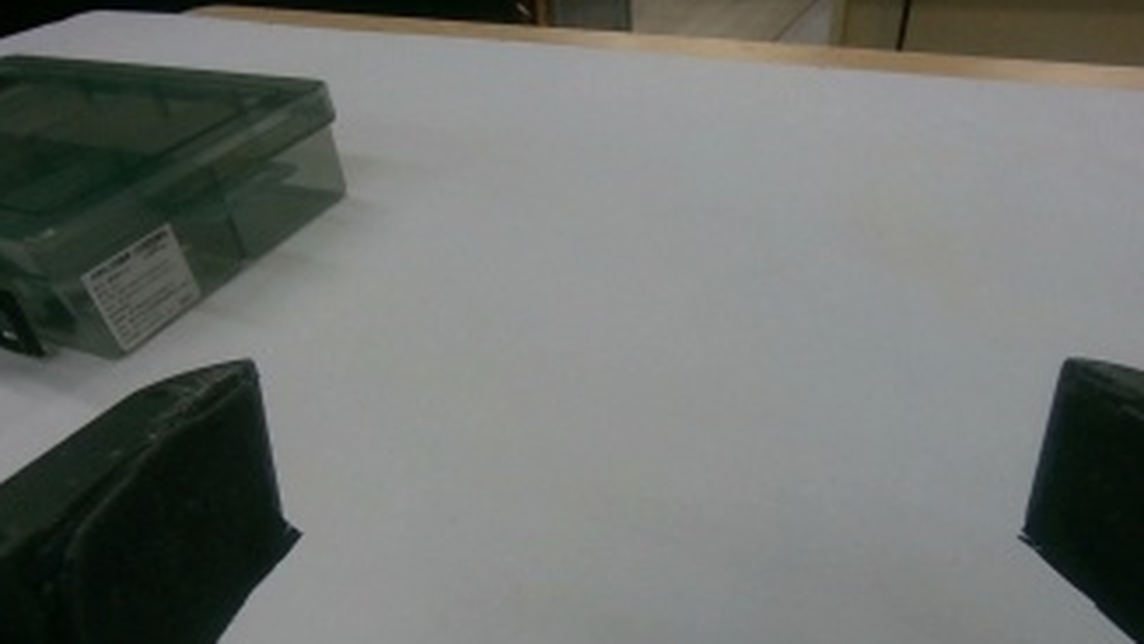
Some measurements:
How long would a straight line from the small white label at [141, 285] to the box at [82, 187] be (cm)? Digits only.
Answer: 3.6
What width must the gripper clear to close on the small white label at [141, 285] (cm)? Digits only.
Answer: 3.2
